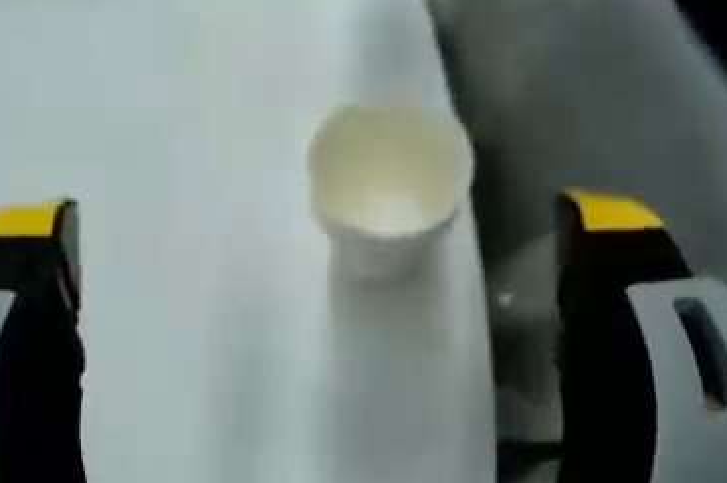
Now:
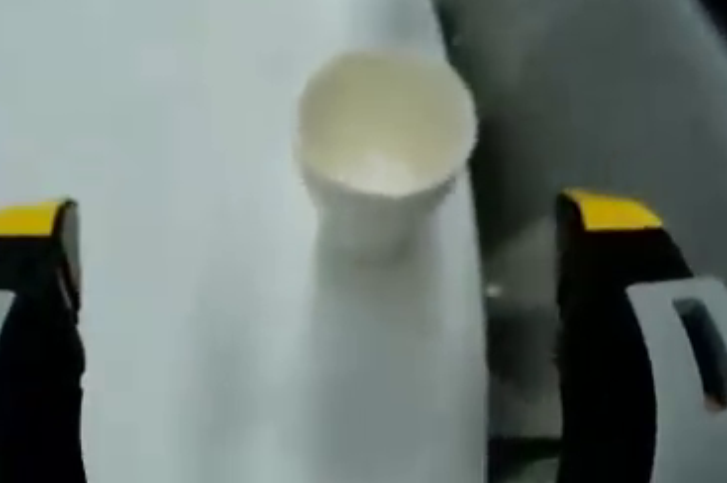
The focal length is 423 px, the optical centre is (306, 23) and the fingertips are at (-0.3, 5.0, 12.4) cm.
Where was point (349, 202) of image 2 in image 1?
[362, 243]
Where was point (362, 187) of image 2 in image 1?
[374, 230]
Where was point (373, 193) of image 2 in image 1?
[383, 234]
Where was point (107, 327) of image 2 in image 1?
[120, 341]
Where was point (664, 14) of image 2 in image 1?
[656, 38]
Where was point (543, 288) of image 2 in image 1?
[544, 300]
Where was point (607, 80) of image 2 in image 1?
[602, 100]
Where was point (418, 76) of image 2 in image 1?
[418, 124]
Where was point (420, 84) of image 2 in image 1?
[420, 131]
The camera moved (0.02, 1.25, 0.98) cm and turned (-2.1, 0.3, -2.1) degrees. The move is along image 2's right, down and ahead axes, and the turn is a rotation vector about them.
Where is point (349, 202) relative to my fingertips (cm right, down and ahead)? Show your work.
In image 1: (362, 243)
Lens distortion: too large to triangulate
Estimated depth ≈ 15.0 cm
Right of the camera ≈ 1.7 cm
Down from the camera ≈ 6.8 cm
Offset = (right, down, depth) - fingertips = (1.7, 6.8, 15.0) - (-0.3, 5.0, 12.4) = (2.0, 1.8, 2.6) cm
Between the fingers? no
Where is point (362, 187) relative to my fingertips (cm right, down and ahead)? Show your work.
In image 1: (374, 230)
Lens distortion: too large to triangulate
Estimated depth ≈ 14.3 cm
Right of the camera ≈ 2.0 cm
Down from the camera ≈ 5.9 cm
Offset = (right, down, depth) - fingertips = (2.0, 5.9, 14.3) - (-0.3, 5.0, 12.4) = (2.3, 0.9, 1.9) cm
Between the fingers? no
